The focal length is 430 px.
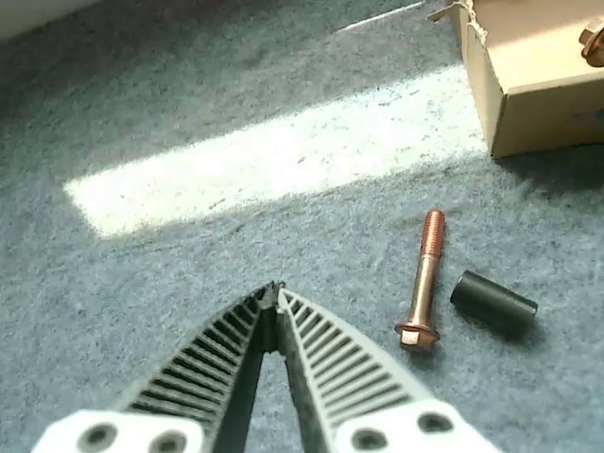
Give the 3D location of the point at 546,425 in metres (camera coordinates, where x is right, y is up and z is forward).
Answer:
(0.103, -0.084, 0.179)

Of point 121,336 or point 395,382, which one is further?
point 121,336

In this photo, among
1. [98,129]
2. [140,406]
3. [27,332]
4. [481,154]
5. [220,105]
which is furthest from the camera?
[98,129]

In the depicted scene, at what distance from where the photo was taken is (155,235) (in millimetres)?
284

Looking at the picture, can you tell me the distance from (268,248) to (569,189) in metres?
0.165

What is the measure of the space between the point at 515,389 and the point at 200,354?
0.155m

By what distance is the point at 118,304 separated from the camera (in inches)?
10.51

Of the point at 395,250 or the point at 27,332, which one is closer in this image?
the point at 395,250

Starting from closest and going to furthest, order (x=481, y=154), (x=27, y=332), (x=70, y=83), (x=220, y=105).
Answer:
(x=481, y=154), (x=27, y=332), (x=220, y=105), (x=70, y=83)

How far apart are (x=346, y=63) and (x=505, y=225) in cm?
16.2

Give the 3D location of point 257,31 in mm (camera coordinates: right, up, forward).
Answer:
(-36, 160, 351)

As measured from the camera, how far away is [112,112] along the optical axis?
1.169 ft

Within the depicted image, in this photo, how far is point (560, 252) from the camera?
210mm

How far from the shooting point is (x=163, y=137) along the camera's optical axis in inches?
12.79

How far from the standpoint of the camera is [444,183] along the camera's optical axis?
242 millimetres

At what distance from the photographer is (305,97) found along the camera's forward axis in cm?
30.2

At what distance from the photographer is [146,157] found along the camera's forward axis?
32.0 cm

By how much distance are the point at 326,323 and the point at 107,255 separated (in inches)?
8.90

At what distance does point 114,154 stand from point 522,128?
281mm

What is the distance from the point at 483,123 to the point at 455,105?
1.02 inches

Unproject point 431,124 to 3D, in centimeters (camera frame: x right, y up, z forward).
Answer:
(8.0, 6.3, 26.3)

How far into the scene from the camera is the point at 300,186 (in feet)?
0.884

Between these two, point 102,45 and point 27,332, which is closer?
point 27,332
